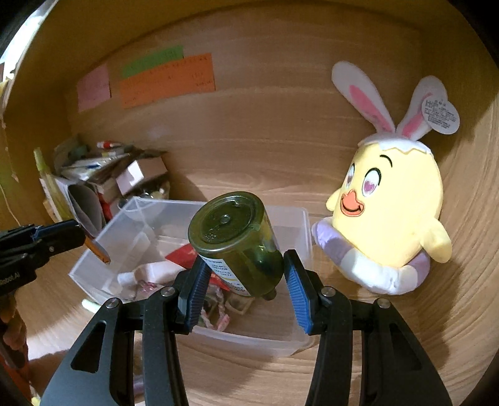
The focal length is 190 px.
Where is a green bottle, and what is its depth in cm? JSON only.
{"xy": [237, 237], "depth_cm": 7.9}
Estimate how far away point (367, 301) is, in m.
0.19
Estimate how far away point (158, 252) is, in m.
0.28
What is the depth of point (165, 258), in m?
0.24
